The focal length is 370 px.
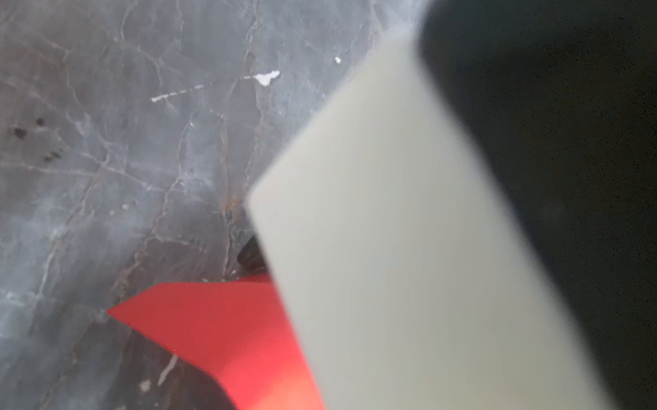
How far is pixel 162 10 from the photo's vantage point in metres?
0.147

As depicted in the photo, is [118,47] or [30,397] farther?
[118,47]

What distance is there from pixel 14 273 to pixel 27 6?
79mm

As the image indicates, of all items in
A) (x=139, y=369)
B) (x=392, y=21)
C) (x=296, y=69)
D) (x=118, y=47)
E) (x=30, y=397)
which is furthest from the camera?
(x=392, y=21)

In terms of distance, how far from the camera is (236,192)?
0.150 metres

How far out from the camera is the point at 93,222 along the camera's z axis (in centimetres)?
11.1

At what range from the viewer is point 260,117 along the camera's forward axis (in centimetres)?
16.9

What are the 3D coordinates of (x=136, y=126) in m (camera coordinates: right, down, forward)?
(-0.068, -0.026, 0.129)

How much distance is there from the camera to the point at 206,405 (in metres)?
0.120

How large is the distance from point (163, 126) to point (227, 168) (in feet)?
0.092

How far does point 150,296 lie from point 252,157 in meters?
0.070

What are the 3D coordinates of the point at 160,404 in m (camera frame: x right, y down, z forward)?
(-0.055, 0.061, 0.110)

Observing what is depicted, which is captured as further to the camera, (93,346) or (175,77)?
(175,77)

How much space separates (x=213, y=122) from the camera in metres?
0.151

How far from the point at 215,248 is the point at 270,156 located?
4.9 cm

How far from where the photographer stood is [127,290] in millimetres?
113

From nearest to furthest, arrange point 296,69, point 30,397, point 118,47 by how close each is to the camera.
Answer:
point 30,397 → point 118,47 → point 296,69

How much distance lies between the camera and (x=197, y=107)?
0.147 m

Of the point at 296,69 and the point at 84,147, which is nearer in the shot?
the point at 84,147

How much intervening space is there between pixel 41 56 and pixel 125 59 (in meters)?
0.026

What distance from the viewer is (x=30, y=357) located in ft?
0.300

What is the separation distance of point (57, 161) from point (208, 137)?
0.054 metres

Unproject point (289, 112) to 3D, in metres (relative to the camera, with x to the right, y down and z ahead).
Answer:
(-0.020, -0.040, 0.181)
